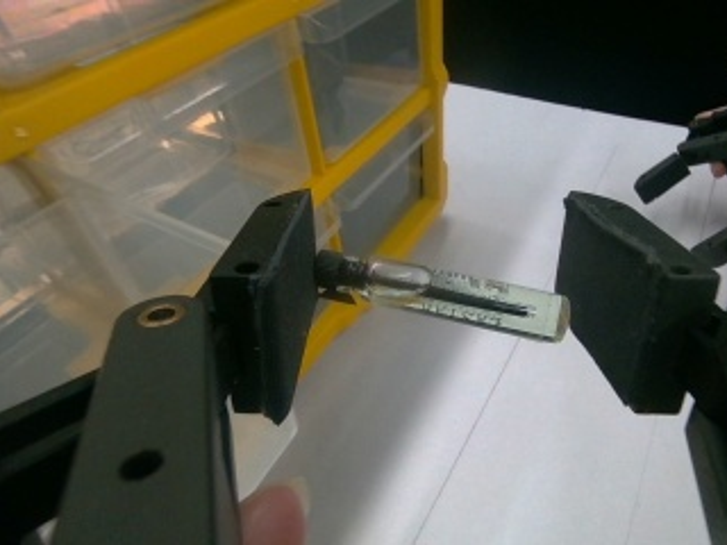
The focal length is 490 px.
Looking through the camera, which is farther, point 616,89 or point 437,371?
point 616,89

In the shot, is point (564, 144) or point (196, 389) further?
point (564, 144)

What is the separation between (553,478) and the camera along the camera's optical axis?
25.9cm

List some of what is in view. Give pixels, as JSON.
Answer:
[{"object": "small glass tube", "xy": [460, 305]}]

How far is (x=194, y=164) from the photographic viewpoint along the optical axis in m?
0.210

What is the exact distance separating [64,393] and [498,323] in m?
0.069

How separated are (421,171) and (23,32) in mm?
286

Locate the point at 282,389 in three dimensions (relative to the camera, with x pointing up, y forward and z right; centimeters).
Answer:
(-2.1, 8.9, -1.4)

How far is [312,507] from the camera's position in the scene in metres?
0.265

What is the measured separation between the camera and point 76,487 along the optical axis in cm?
5.2

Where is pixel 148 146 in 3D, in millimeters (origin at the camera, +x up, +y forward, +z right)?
(46, 188, -78)

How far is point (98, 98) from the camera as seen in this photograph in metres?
0.163

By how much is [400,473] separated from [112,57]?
233 millimetres

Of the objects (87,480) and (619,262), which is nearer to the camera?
(87,480)

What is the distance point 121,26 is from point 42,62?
0.095ft

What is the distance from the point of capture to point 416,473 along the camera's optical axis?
27.1 centimetres

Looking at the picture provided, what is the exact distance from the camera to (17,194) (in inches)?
6.29

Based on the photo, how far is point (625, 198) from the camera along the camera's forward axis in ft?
1.391
